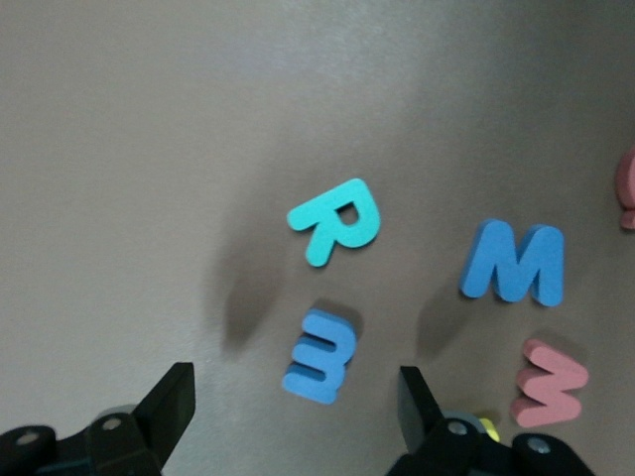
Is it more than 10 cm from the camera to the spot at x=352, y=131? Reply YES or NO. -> YES
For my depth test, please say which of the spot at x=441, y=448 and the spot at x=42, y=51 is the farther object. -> the spot at x=42, y=51
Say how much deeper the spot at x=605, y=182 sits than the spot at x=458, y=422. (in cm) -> ~4.0 cm
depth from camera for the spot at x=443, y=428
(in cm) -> ~10.7 cm
